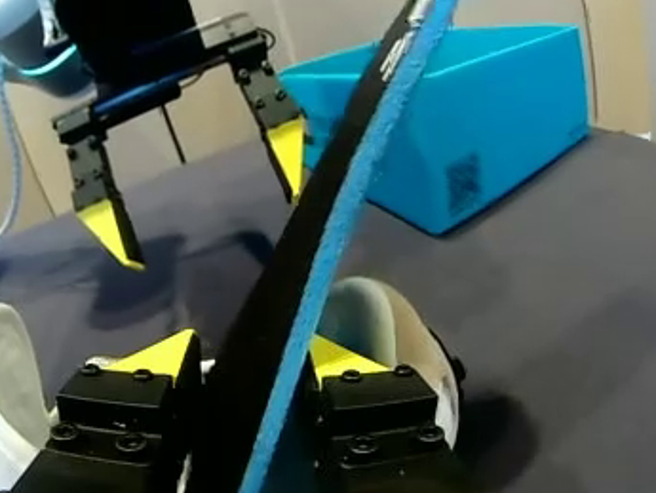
**Question:** How far from the camera would you say the spot at (143, 332) is? A rough figure will do.
**Answer:** 33 centimeters

**Question:** what is distance of the spot at (183, 271) to the camera
A rough figure will do.
**Answer:** 41 centimeters

**Question:** Depth of the spot at (531, 459) from the viewer? A rough figure will do.
**Answer:** 17 centimeters

**Question:** Say the depth of the spot at (413, 141). A rough figure will do.
**Answer:** 32 centimeters

